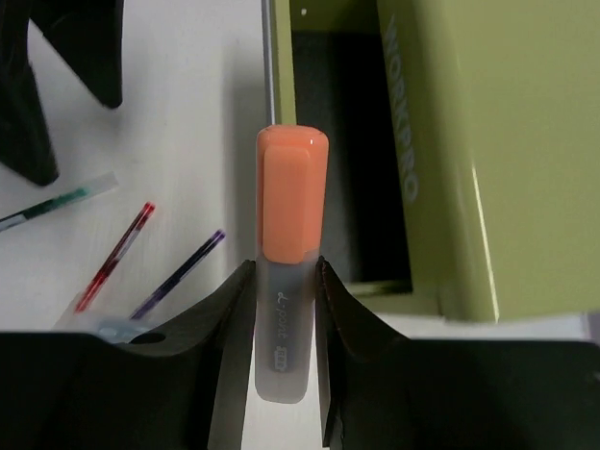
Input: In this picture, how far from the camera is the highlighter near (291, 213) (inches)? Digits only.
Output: 5.0
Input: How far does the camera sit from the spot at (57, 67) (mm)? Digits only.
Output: 368
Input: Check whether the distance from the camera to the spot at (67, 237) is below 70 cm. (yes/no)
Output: yes
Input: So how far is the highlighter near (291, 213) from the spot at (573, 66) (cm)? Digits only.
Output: 21.5
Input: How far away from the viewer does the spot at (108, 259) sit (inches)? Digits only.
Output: 13.3
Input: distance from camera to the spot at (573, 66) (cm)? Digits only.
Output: 22.5
